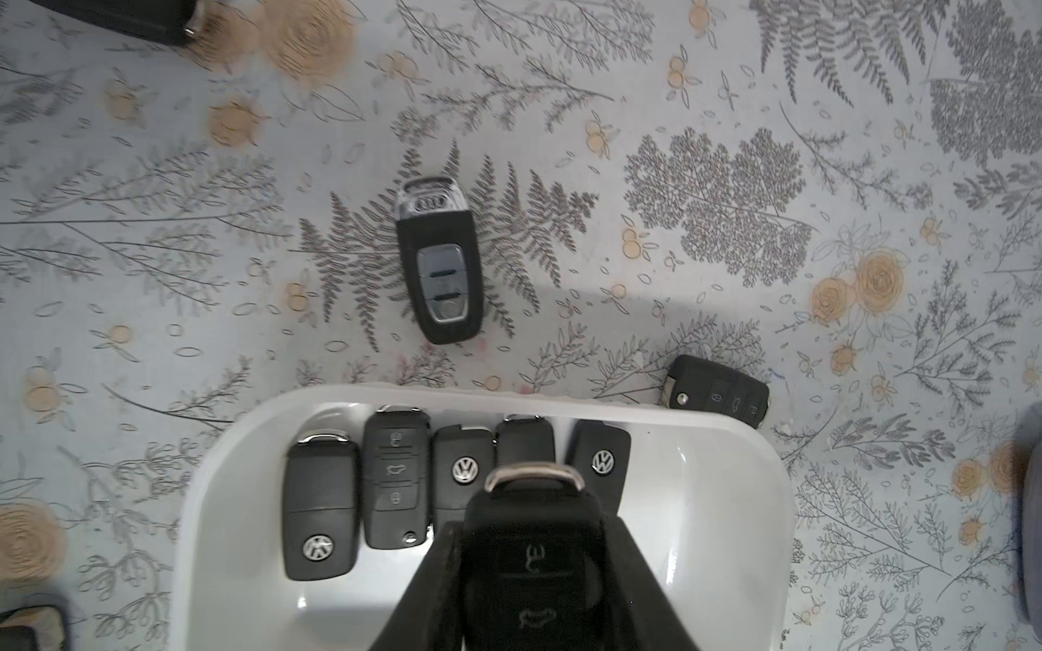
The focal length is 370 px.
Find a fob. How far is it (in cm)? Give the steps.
Pixel: (524, 445)
Edge pixels: (496, 443), (553, 438)
Span in the image = sqrt((553 - 496)**2 + (443 - 438)**2) = 57 px
Physical span ~ 3.0 cm
Depth = focal length * physical span / span in the image = 370 * 3.0 / 57 = 19.5 cm
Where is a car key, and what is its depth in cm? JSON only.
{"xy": [532, 563], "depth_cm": 7.9}
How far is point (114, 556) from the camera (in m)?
0.18
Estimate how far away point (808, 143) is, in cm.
23.2
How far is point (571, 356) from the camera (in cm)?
21.3
